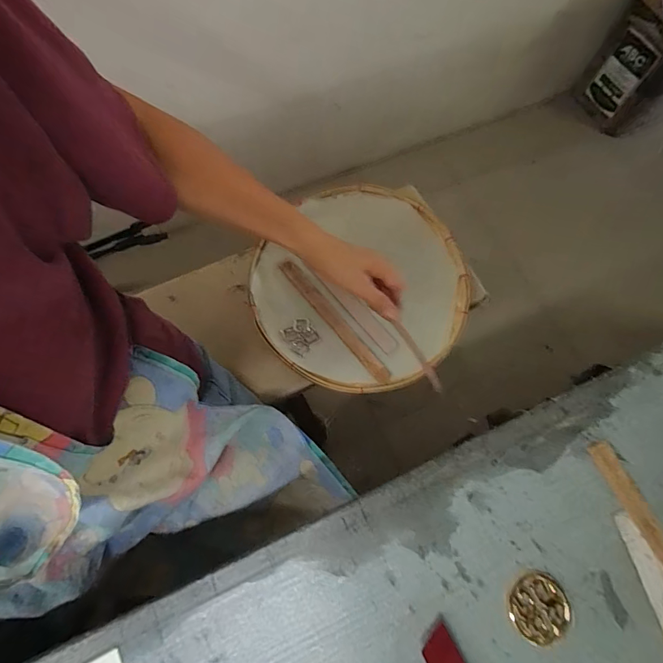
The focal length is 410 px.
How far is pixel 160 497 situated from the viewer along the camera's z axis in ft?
1.25

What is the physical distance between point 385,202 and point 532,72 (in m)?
0.96

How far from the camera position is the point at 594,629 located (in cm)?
31.2

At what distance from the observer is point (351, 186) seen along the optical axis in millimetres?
682

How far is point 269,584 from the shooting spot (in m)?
0.32

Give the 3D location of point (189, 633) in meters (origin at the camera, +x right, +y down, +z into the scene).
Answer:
(-0.102, 0.217, 0.301)

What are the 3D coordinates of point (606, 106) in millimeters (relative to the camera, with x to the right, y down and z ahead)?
(912, -750, 1334)

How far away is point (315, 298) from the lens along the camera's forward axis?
632 millimetres

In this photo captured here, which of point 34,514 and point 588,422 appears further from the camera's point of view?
point 588,422

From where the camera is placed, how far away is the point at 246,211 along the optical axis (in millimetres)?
402

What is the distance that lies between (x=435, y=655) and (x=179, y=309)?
0.53 metres

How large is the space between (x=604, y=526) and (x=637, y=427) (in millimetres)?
93

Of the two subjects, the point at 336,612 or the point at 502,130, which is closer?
the point at 336,612

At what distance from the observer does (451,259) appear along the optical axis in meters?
0.66

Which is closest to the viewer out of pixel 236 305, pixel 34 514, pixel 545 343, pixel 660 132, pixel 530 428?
pixel 34 514

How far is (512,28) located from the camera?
1.07 m

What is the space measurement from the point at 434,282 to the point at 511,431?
0.33 m

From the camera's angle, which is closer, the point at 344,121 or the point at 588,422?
the point at 588,422

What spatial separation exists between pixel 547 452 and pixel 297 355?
34.6cm

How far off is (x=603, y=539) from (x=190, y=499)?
39.5cm

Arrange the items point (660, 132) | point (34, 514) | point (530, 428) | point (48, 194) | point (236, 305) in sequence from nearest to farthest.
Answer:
point (48, 194) → point (34, 514) → point (530, 428) → point (236, 305) → point (660, 132)

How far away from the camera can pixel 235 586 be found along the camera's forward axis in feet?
1.03

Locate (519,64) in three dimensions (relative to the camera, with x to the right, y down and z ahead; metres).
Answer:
(0.558, -0.793, 1.191)
